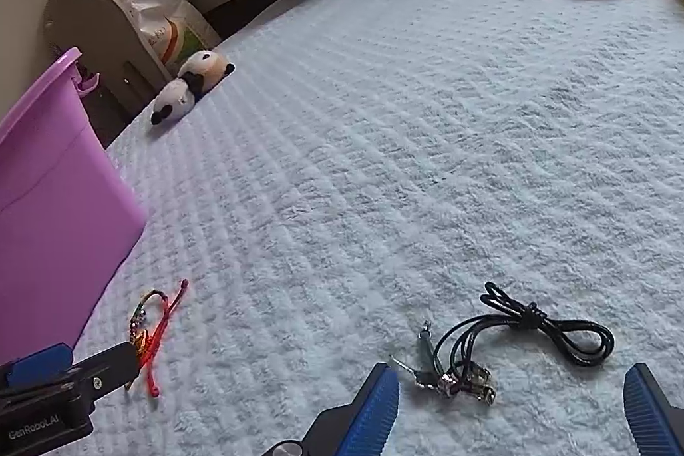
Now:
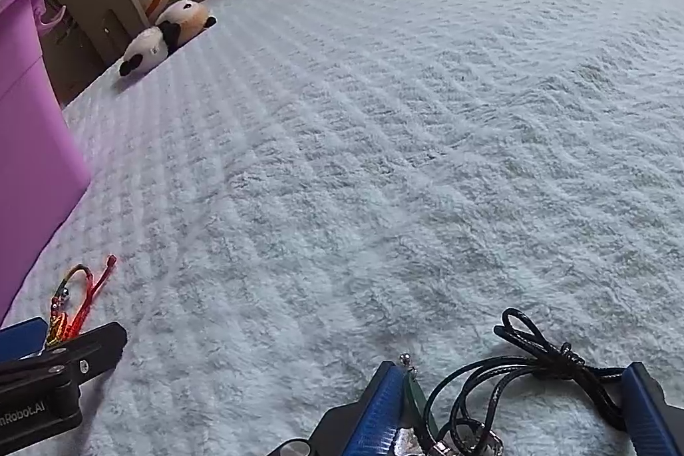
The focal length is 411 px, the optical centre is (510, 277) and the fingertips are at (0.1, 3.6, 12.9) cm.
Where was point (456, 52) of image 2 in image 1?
[449, 90]
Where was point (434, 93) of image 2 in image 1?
[433, 129]
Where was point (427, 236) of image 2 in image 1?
[433, 239]
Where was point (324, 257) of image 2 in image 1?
[361, 264]
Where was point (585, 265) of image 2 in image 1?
[549, 250]
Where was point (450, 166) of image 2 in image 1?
[448, 187]
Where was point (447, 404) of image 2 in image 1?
[450, 349]
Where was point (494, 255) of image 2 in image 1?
[483, 249]
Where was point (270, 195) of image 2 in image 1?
[316, 223]
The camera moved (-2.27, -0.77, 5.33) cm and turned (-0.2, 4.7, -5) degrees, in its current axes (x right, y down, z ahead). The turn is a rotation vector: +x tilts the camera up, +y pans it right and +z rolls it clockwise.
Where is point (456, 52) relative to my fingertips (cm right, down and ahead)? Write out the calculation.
In image 1: (449, 90)
Lens distortion: too large to triangulate
Depth ≈ 23.2 cm
Right of the camera ≈ -3.5 cm
Down from the camera ≈ -14.3 cm
Offset = (right, down, depth) - fingertips = (-3.5, -14.3, 23.2) - (0.1, 3.6, 12.9) = (-3.6, -17.9, 10.3) cm
Between the fingers? no
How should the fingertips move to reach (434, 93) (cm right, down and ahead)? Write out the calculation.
In image 1: (433, 129)
Lens distortion: too large to triangulate
Depth ≈ 20.2 cm
Right of the camera ≈ -4.1 cm
Down from the camera ≈ -9.9 cm
Offset = (right, down, depth) - fingertips = (-4.1, -9.9, 20.2) - (0.1, 3.6, 12.9) = (-4.2, -13.5, 7.3) cm
Between the fingers? no
